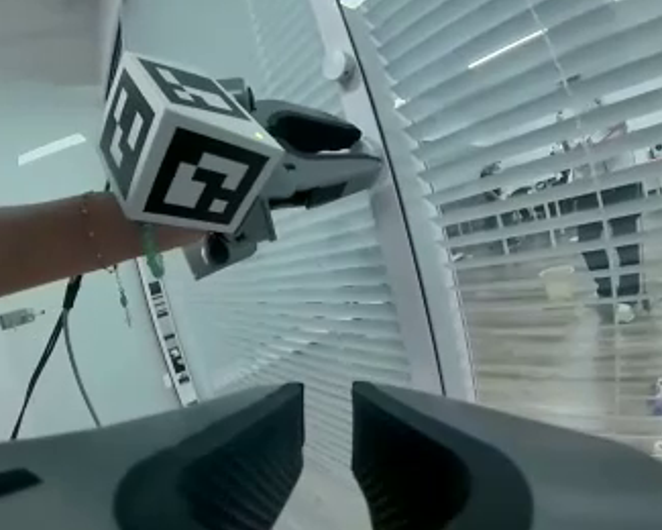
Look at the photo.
- Do you think the surface at (557,186) or the surface at (326,518) is closer to the camera?
(1) the surface at (557,186)
(2) the surface at (326,518)
- 1
- Estimate the distance between the camera and the surface at (100,327).
(1) 77.6 in
(2) 36.6 in
- 1
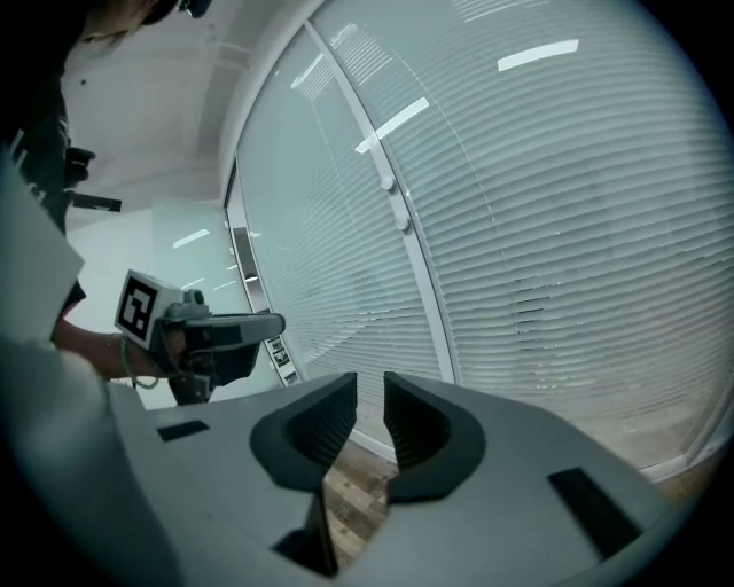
- Do you think the surface at (224,274) or the surface at (476,311) is closer to the camera?
(1) the surface at (476,311)
(2) the surface at (224,274)
- 1
- Estimate the distance between the camera and the surface at (465,204).
(1) 12.3 in
(2) 3.9 in
(3) 6.9 in
- 1
